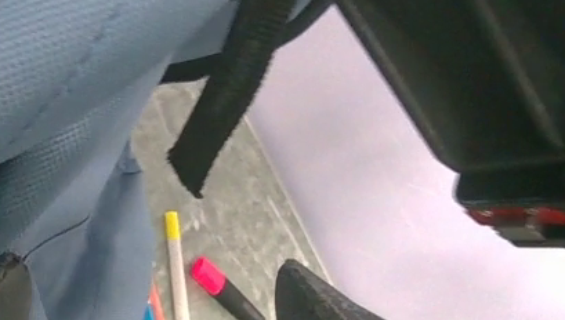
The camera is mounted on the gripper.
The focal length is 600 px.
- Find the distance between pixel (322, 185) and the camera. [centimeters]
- I'd say 83.9 centimeters.
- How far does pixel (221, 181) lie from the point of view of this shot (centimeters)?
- Depth: 69.9 centimeters.
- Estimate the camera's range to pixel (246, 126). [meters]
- 0.800 meters or so.
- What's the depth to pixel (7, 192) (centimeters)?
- 10.6 centimeters from the camera.
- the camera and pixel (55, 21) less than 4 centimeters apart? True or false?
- false
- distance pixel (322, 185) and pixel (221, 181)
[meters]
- Around 0.188 meters.
